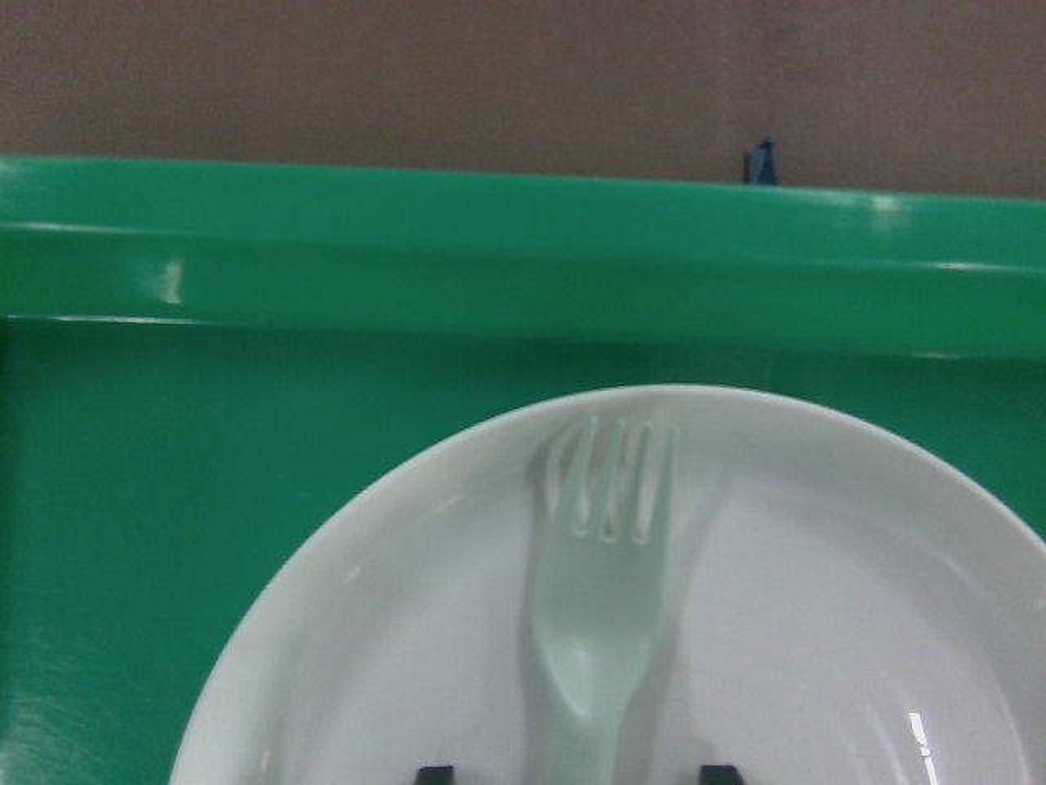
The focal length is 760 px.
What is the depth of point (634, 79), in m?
0.17
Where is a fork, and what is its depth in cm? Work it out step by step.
Position in the image: (600, 560)
Edges: (532, 596), (659, 610)
Apparent span = √((659 − 532)² + (610 − 596)²) = 128 px
Physical span ≈ 2.5 cm
Distance from the camera = focal length × physical span ÷ apparent span = 760 × 2.5 ÷ 128 = 14.8 cm
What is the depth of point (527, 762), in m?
0.15
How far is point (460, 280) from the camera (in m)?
0.14
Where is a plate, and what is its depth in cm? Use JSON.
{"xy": [855, 636], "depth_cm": 15.0}
